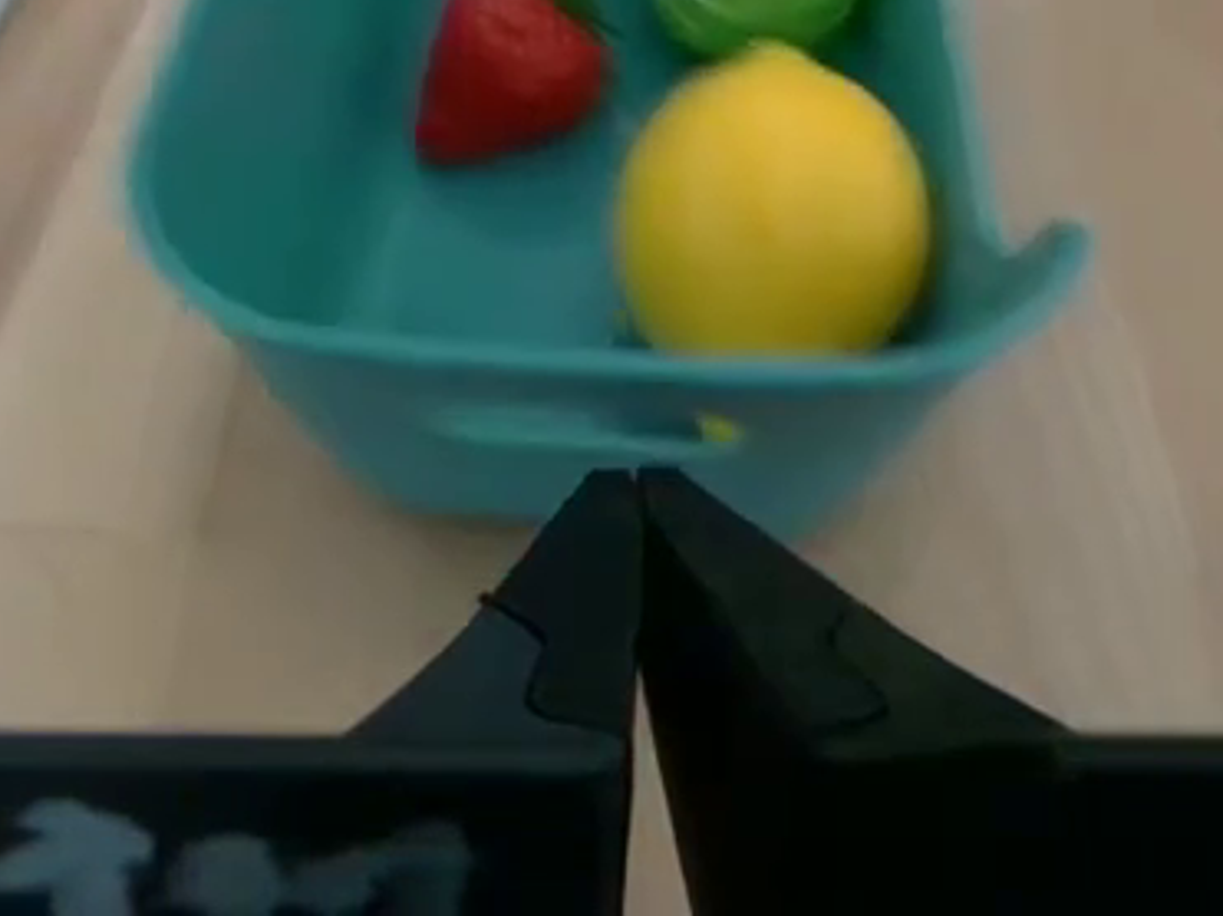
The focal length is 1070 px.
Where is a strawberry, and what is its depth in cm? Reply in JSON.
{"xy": [515, 64], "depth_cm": 18.5}
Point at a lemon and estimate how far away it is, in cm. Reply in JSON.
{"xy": [773, 202], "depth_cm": 15.1}
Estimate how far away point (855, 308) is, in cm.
15.0
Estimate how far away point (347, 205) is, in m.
0.19
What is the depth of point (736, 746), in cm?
7.0
